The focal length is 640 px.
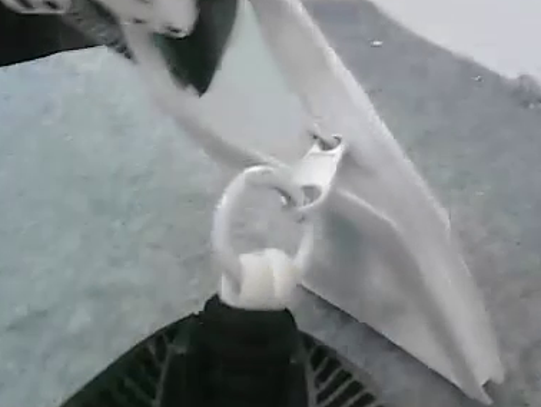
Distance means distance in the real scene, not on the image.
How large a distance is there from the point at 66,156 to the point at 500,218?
27.2 centimetres

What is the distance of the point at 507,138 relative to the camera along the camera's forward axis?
459 mm

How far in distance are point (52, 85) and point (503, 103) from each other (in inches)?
13.50

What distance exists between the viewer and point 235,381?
116mm

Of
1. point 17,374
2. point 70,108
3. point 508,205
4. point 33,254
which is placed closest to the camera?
point 17,374

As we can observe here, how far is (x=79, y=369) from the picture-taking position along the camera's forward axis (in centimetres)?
28.9

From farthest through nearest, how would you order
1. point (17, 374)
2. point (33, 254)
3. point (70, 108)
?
point (70, 108) → point (33, 254) → point (17, 374)

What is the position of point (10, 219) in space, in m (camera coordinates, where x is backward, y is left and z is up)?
(-0.367, 0.146, -0.009)

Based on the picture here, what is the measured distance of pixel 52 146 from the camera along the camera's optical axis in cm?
42.4

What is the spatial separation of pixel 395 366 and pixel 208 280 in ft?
0.336

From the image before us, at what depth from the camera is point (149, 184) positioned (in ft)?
1.284

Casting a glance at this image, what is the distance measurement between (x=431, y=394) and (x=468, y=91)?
1.000 feet

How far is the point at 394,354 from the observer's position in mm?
304

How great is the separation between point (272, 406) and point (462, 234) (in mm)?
280

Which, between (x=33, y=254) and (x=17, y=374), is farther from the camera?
(x=33, y=254)

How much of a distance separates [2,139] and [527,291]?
33.8 centimetres

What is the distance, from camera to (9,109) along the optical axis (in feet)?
1.516

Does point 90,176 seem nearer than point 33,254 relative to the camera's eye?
No

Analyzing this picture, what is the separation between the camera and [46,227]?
36.0 centimetres

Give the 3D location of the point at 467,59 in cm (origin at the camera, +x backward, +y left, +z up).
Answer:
(-56.2, -17.2, 12.6)

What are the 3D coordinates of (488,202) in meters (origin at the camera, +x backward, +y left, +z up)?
(-0.399, -0.136, 0.000)

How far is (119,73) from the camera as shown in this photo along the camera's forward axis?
50.1 cm

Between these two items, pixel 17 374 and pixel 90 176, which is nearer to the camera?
pixel 17 374
